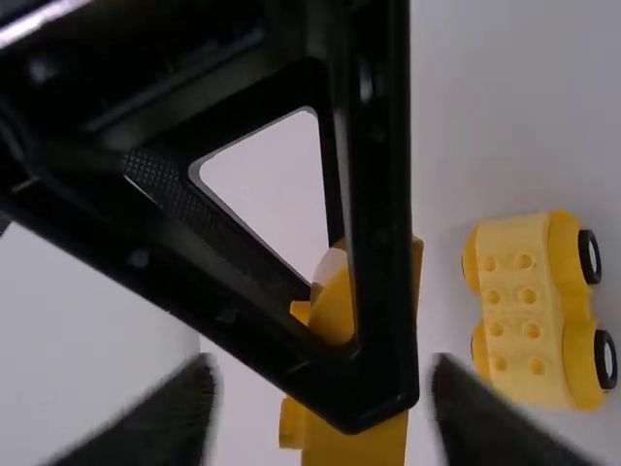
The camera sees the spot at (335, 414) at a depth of 6.3 cm.
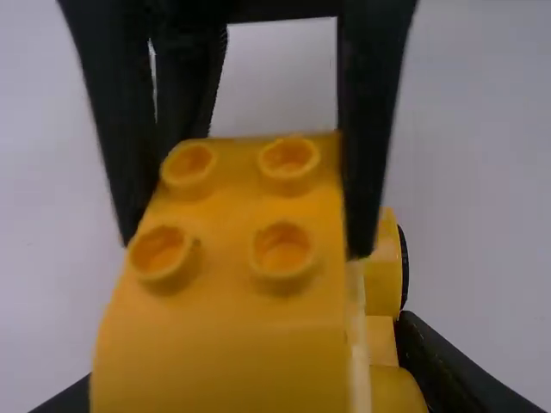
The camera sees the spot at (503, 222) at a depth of 12.6 cm.
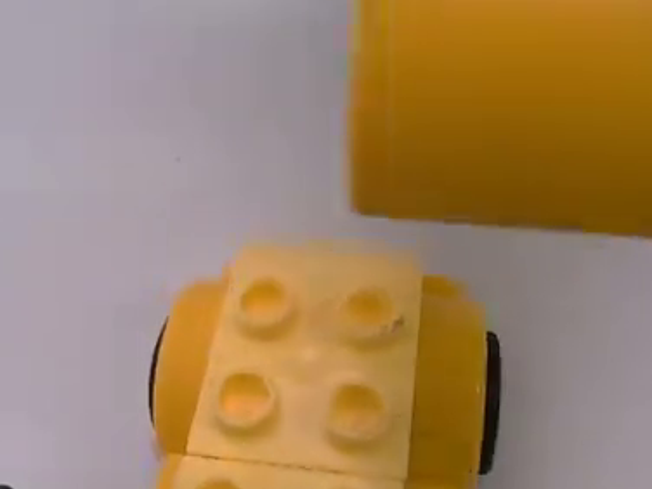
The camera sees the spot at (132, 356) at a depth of 15.1 cm.
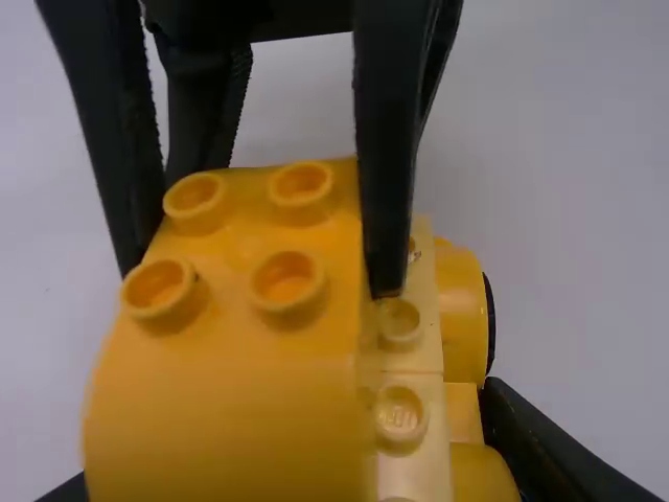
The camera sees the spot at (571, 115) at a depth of 16.9 cm.
